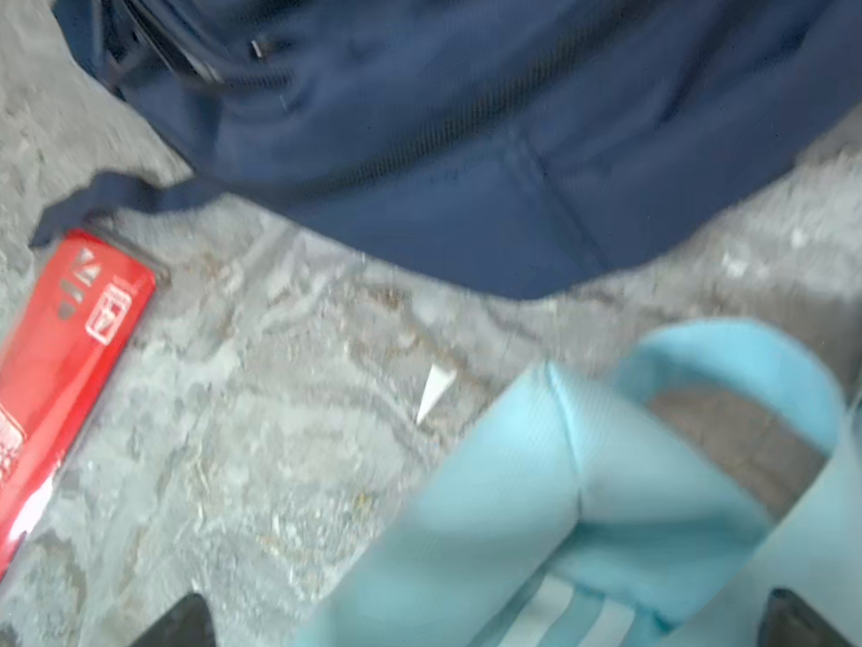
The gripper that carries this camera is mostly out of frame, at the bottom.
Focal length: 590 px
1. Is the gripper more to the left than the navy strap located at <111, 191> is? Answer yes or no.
no
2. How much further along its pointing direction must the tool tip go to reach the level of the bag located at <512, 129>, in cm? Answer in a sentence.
Along the tool axis, the bag located at <512, 129> sits beyond the tool tip by 8.1 centimetres.
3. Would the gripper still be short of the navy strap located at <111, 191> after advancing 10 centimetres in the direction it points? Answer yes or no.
yes
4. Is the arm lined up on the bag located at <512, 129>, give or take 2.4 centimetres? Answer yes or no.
no
